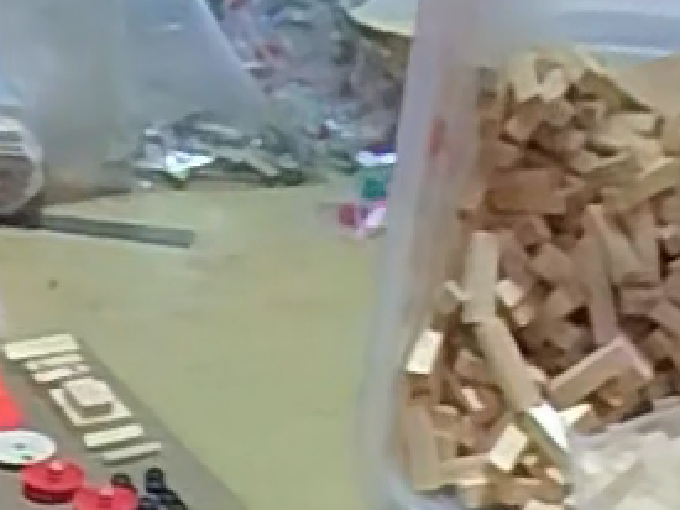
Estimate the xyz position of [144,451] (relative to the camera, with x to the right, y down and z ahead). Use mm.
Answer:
(-100, 100, 719)

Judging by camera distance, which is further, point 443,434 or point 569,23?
point 569,23

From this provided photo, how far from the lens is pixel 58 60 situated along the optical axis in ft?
4.10

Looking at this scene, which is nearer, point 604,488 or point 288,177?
point 604,488

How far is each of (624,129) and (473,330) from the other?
16.3 cm

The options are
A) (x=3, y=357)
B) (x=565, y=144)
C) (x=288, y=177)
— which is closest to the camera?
(x=565, y=144)

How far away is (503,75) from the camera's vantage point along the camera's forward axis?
2.373 ft

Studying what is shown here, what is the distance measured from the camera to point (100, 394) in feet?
2.54

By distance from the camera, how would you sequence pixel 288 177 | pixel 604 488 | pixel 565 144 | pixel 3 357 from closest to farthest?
pixel 604 488 < pixel 565 144 < pixel 3 357 < pixel 288 177

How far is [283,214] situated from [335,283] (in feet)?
0.77

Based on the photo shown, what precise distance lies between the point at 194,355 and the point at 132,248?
0.20 m

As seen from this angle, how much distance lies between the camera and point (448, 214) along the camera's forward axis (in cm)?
70.5

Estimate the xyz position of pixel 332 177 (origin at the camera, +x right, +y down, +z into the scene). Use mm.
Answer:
(-7, -72, 1306)

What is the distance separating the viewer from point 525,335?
0.68 meters

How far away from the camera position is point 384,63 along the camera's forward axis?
4.199ft

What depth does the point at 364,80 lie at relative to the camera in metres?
1.33

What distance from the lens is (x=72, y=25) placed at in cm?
119.5

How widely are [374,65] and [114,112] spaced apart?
241mm

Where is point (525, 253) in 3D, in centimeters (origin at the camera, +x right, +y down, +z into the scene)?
(8.7, -0.1, 67.3)

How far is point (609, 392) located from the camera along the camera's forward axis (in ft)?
2.11

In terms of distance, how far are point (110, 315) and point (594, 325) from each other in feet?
1.25

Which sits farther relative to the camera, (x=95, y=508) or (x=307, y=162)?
(x=307, y=162)

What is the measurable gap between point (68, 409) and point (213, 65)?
2.177 feet
